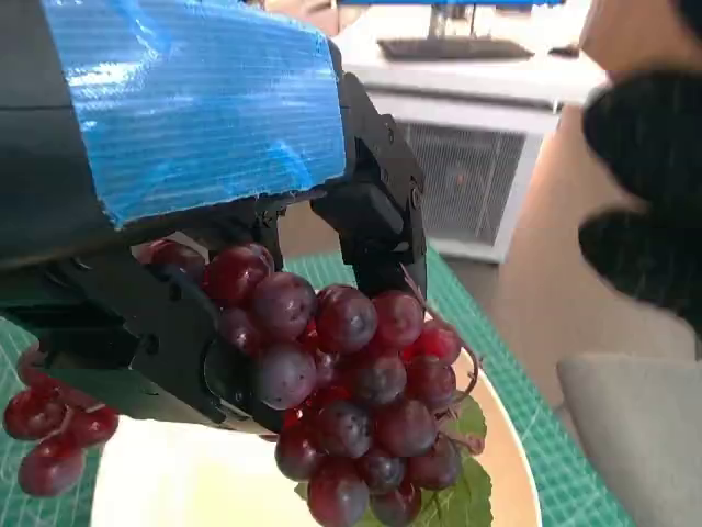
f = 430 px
**Question:** The surface at (552, 109) is how far from the plate at (176, 483) (mm)? Format: JSON
**Answer:** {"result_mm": 1216}

**Question:** How far is it from the surface at (67, 494) over to the surface at (655, 405) (mm)? Format: JSON
**Answer:** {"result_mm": 846}

**Question:** How much distance separates the camera from the plate at (176, 483) (mm)? Format: JSON
**Answer:** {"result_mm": 261}

**Question:** hey which is further back, the surface at (655, 405) or the surface at (465, 256)
Format: JSON
**Answer:** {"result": "surface at (465, 256)"}

**Question:** Is the surface at (437, 195) located more distant from the camera compared to the surface at (67, 494)? Format: JSON
**Answer:** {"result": true}

